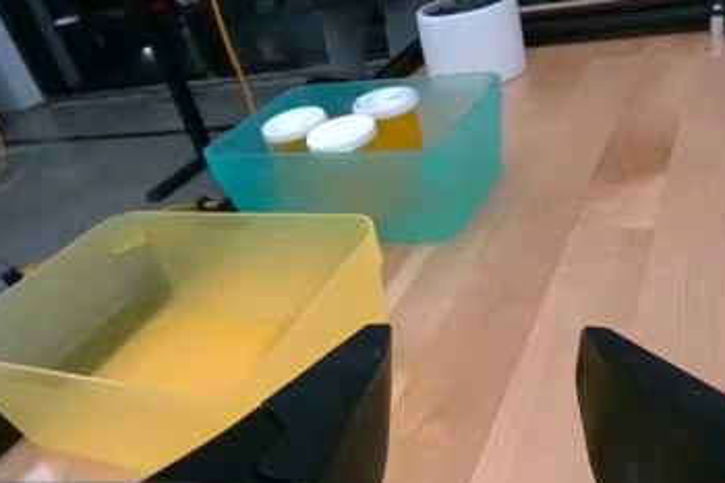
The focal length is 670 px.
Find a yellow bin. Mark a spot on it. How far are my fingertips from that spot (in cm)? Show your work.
Where the fingertips would meet: at (490, 362), depth ~ 11.0 cm
Yellow bin: at (164, 332), depth ~ 39.8 cm
Ahead = object depth - fingertip depth = 39.8 - 11.0 = 28.8 cm
Right of the fingertips ~ -16.7 cm
Down from the fingertips ~ 3.3 cm
Distance = sqrt(ahead**2 + right**2 + down**2) = sqrt(28.8**2 + (-16.7)**2 + 3.3**2) = 33.5 cm
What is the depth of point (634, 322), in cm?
31.8
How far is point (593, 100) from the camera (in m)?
0.556
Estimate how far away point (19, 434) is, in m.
0.346
